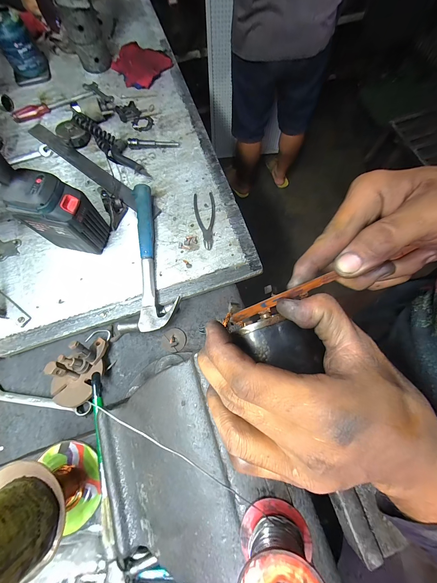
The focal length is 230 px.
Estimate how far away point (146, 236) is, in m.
0.47
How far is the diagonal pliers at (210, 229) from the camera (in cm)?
53.8
